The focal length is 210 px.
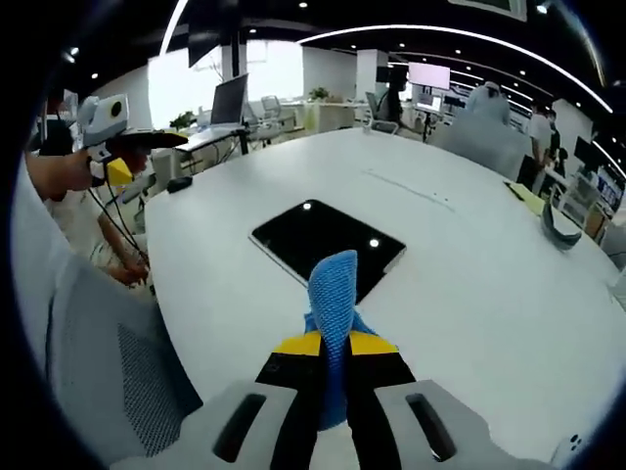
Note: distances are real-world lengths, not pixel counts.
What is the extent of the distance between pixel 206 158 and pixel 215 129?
2805 millimetres

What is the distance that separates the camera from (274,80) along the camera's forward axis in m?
3.704

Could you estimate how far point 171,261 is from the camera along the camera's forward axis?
12.04 inches

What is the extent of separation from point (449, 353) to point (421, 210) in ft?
1.030

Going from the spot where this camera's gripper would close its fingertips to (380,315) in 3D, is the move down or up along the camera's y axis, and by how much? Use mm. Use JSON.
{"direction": "down", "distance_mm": 40}

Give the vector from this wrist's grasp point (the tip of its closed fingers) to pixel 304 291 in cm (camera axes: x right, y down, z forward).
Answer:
(-3.8, 1.4, 14.2)

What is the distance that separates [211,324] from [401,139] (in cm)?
110.3

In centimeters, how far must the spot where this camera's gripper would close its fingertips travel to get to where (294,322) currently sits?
12.4

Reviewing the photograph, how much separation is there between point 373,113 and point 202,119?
220.2cm

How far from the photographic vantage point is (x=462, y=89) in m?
3.990

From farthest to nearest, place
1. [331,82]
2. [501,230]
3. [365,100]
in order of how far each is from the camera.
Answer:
[331,82], [365,100], [501,230]

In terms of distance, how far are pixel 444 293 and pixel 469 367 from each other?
0.117 meters

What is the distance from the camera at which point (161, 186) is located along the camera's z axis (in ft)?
6.095

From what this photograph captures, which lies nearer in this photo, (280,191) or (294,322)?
(294,322)

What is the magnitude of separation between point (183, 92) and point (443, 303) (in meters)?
4.806

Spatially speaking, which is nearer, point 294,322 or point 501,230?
point 294,322

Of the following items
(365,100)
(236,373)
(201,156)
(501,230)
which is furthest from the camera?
(365,100)

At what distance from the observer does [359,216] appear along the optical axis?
1.298 ft

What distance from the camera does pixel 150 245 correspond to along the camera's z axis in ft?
1.118

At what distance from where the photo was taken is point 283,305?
0.252 m

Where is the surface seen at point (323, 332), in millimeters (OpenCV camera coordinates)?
(-1, 47, 98)

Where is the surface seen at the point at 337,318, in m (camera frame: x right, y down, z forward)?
(0.007, 0.041, 0.102)

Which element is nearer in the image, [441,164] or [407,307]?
[407,307]

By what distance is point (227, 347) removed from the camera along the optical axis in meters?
0.203

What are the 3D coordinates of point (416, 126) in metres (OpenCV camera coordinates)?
(2.202, -2.716, 4.093)

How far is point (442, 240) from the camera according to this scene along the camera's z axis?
34.1 cm

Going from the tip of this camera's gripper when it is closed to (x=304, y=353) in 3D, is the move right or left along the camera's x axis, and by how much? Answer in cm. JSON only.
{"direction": "left", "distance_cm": 2.0}
